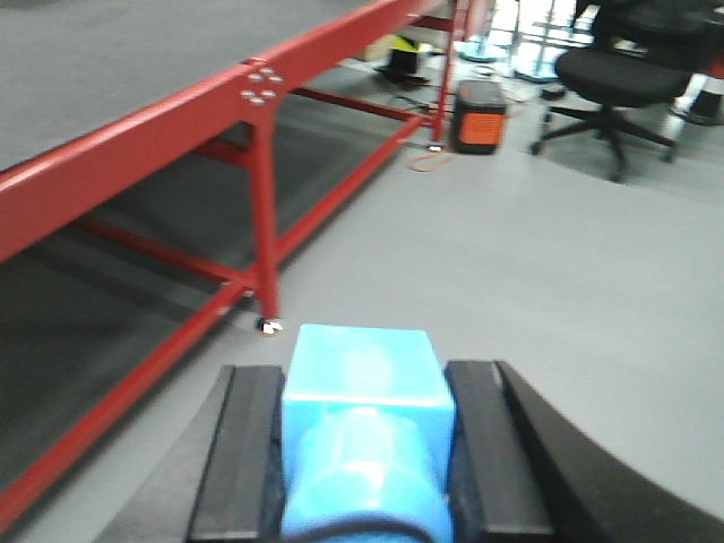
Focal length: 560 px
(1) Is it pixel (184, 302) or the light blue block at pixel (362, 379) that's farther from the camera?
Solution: Pixel (184, 302), I'd say.
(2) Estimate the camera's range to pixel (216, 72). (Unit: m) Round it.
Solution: About 1.1 metres.
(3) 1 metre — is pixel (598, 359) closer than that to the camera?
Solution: Nope
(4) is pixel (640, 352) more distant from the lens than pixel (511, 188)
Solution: Nope
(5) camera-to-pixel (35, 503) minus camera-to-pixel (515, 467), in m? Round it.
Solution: Estimated 1.1 metres.
